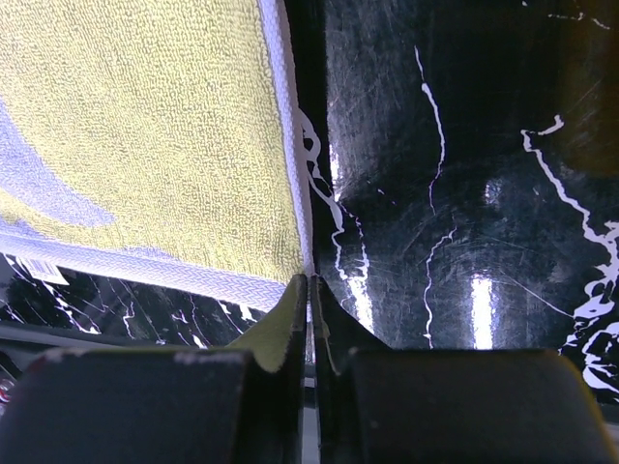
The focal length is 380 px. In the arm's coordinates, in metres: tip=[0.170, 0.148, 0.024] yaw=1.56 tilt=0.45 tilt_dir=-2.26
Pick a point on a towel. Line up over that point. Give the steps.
Towel: pixel (151, 142)
Going straight down, the gripper lands at: (312, 279)
Error right in the image ≈ -0.069 m
Error up in the image ≈ 0.047 m
Image right, in the arm's axes = (cos(yaw), sin(yaw)) = (cos(1.56), sin(1.56)) = (0.011, 1.000)
Image up, in the arm's axes = (-sin(yaw), cos(yaw)) = (-1.000, 0.011)
Move = error right × image right + error up × image up = -0.069 × (0.011, 1.000) + 0.047 × (-1.000, 0.011) = (-0.048, -0.068) m
Target = tip + move = (0.170, 0.148) + (-0.048, -0.068) = (0.122, 0.080) m
Distance to move = √((-0.048)² + (-0.068)²) = 0.083 m
Lined up before the move (within 0.02 m)? 0.083 ≥ 0.02, so no
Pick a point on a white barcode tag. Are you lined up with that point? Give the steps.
White barcode tag: pixel (44, 271)
Going straight down, the gripper lands at: (312, 279)
Error right in the image ≈ -0.195 m
Error up in the image ≈ -0.058 m, after correcting for the viewing angle (in raw pixels, the point is above the landing spot)
Image right, in the arm's axes = (cos(yaw), sin(yaw)) = (cos(1.56), sin(1.56)) = (0.011, 1.000)
Image up, in the arm's axes = (-sin(yaw), cos(yaw)) = (-1.000, 0.011)
Move = error right × image right + error up × image up = -0.195 × (0.011, 1.000) + (-0.058) × (-1.000, 0.011) = (0.056, -0.196) m
Target = tip + move = (0.170, 0.148) + (0.056, -0.196) = (0.226, -0.048) m
Distance to move = √(0.056² + (-0.196)²) = 0.204 m
Lined up (within 0.02 m)? 0.204 ≥ 0.02, so no
